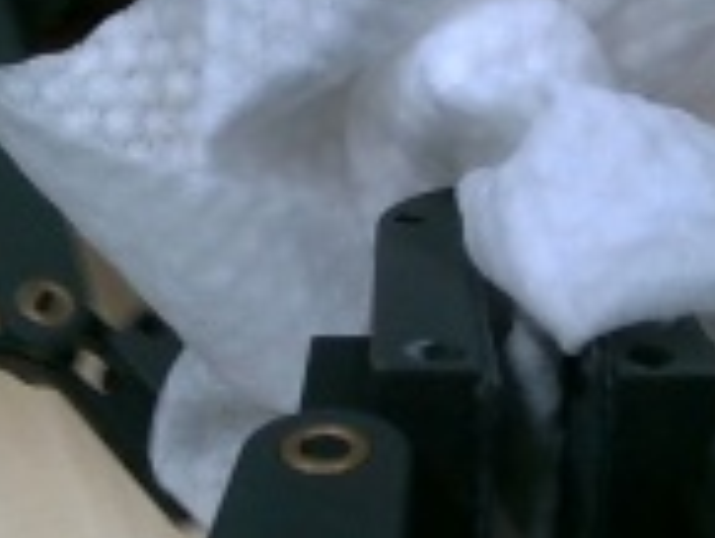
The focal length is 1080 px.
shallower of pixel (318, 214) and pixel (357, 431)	pixel (357, 431)
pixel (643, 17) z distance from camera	0.103 m
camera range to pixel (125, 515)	0.230 m
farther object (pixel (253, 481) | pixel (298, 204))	pixel (298, 204)
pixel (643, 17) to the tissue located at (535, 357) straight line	0.039 m
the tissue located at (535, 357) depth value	0.086 m
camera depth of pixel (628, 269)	0.080 m
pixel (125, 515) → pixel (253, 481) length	0.173 m
